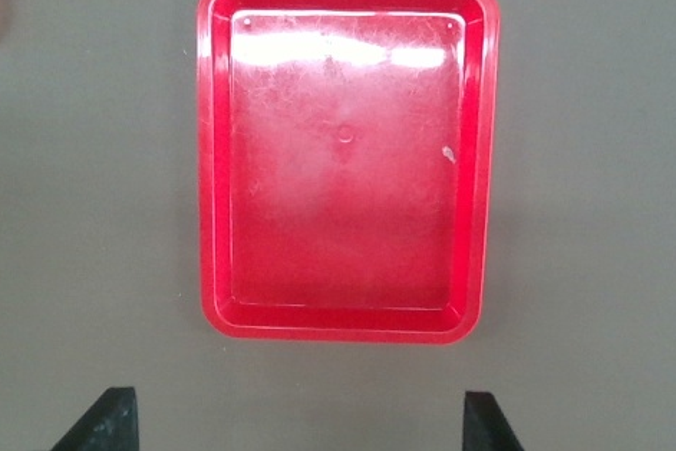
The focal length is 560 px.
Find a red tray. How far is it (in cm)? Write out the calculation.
Position in the image: (348, 88)
Edge pixels: (200, 155), (490, 161)
Apparent span = √((490 − 200)² + (161 − 155)²) = 290 px
Real span ≈ 26.2 cm
Distance from the camera = focal length × real span ÷ apparent span = 560 × 26.2 ÷ 290 = 50.6 cm
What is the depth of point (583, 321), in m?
0.549
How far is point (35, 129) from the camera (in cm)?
53.5
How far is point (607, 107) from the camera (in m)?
0.516
